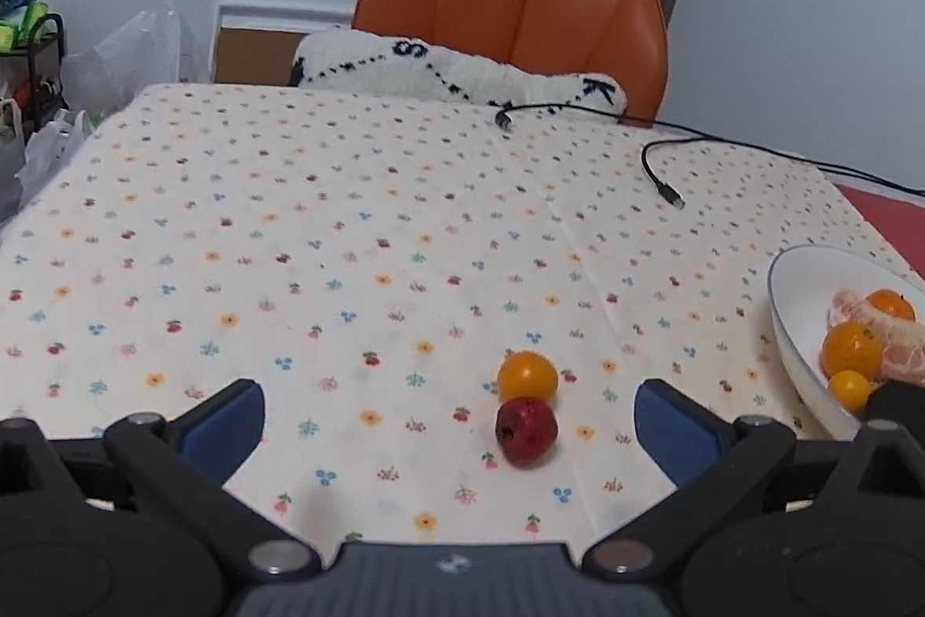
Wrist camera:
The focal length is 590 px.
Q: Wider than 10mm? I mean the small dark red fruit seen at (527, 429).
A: yes
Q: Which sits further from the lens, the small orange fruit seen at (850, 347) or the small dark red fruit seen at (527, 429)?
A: the small orange fruit
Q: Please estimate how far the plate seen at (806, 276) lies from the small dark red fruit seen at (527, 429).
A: 237mm
